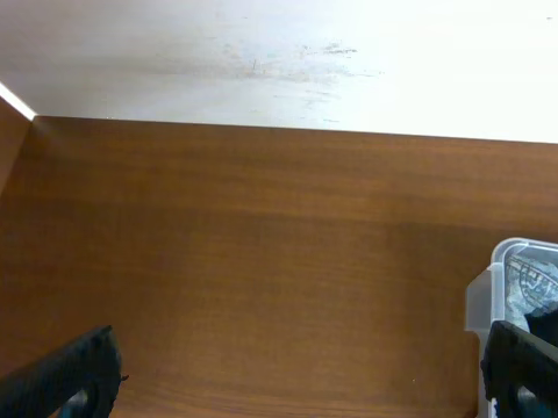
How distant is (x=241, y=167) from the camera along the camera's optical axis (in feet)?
1.943

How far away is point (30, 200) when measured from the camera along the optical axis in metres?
0.616

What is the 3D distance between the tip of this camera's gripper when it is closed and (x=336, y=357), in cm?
41.7

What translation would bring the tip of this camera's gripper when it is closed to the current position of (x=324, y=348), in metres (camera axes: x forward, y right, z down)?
(0.386, 0.053, 0.146)

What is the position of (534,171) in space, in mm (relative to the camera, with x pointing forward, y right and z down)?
(535, 381, -57)

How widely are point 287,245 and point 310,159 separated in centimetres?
14.1

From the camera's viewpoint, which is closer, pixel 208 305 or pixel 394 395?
pixel 394 395

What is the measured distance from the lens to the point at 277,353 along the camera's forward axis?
0.486 meters

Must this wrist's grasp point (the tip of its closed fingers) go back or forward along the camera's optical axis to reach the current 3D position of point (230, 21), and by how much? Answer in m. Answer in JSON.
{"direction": "forward", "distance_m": 0.329}

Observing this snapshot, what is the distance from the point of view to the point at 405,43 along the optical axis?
0.416m

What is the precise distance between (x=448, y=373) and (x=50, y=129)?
0.717 meters

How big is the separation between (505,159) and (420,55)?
23.9 centimetres

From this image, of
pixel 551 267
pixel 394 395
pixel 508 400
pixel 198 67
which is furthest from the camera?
pixel 198 67

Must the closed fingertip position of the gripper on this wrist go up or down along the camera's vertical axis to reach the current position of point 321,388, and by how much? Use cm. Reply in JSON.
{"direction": "down", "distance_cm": 18.9}

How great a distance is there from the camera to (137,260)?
55.7cm

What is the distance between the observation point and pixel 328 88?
0.508 meters

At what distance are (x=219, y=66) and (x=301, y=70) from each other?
107 millimetres

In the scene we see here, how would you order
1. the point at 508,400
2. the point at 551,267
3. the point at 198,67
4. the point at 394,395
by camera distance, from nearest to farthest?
the point at 508,400, the point at 551,267, the point at 394,395, the point at 198,67

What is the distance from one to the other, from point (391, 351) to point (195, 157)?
15.91 inches

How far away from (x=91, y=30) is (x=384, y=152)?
0.421 metres

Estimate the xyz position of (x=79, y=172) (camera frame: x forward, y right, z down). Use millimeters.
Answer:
(624, -317, -58)

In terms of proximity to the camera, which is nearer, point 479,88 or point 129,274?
point 479,88

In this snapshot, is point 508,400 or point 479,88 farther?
point 479,88

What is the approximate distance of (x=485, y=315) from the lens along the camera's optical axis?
17.07 inches

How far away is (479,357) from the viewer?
45.4cm

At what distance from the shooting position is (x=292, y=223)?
549 mm

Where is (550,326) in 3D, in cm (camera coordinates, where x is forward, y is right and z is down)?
(35.4, 27.1, 11.8)
